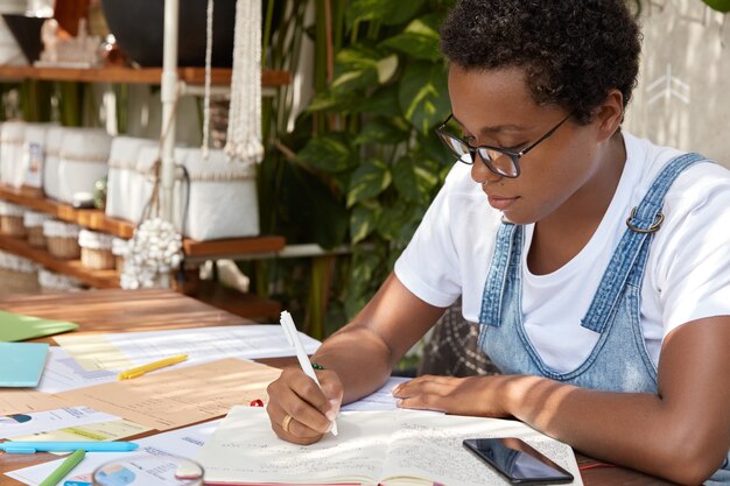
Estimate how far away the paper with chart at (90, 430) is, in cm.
115.8
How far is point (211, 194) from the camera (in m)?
2.65
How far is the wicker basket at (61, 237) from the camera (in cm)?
324.0
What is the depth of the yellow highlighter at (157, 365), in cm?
143.1
